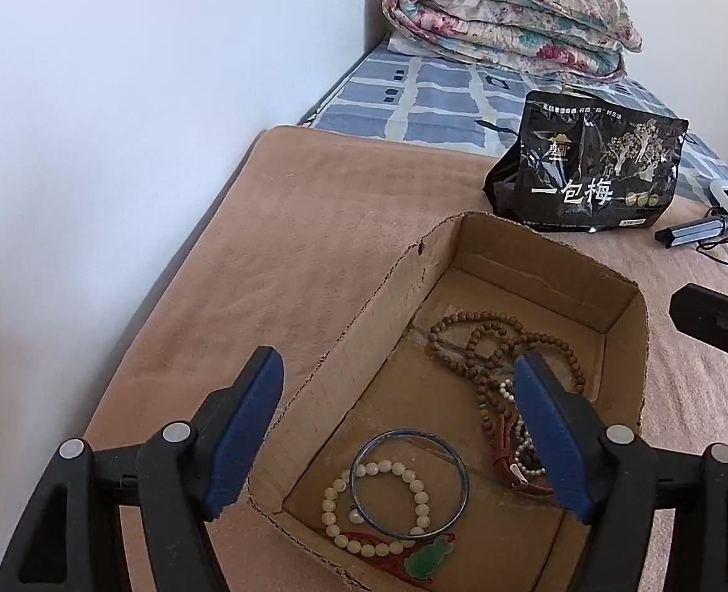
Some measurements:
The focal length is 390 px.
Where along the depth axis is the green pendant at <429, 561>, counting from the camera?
around 17.7cm
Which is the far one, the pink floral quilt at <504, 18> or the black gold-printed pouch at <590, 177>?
the pink floral quilt
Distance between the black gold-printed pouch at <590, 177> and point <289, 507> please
around 39.7cm
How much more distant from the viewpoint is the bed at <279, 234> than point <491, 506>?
around 16.4cm
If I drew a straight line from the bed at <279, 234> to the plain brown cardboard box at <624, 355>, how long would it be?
around 31.5cm
